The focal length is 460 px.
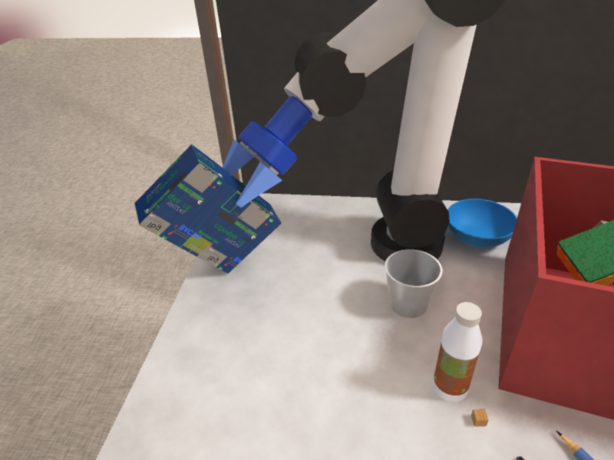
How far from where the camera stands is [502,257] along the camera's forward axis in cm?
88.7

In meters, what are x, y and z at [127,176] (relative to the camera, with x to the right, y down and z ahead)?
(-1.035, -0.308, 2.664)

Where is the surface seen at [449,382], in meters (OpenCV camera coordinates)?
(0.194, 0.209, 0.629)

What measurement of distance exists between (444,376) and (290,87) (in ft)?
1.673

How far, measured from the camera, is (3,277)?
2011 mm

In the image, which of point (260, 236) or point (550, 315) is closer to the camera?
point (550, 315)

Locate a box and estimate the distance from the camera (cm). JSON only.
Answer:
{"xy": [205, 211], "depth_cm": 76.9}

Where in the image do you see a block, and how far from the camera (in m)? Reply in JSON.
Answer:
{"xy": [480, 418], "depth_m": 0.613}

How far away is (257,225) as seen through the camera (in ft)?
2.730

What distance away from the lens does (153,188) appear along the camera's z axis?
762 mm

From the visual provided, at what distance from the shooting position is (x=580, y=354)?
57.5 centimetres

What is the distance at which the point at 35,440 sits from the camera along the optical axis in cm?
140.5

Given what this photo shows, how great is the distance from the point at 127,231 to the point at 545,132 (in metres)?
1.859

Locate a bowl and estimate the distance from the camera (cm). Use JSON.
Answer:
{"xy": [481, 222], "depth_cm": 96.5}

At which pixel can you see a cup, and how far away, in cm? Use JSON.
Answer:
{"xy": [414, 274], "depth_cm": 80.5}

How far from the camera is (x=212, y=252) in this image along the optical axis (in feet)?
2.722

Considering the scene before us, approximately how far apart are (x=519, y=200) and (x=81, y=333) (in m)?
1.574

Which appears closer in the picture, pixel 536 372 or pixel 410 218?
pixel 536 372

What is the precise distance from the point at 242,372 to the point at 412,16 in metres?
0.579

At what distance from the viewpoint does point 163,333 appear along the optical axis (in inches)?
30.39

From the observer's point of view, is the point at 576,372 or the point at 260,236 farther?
the point at 260,236
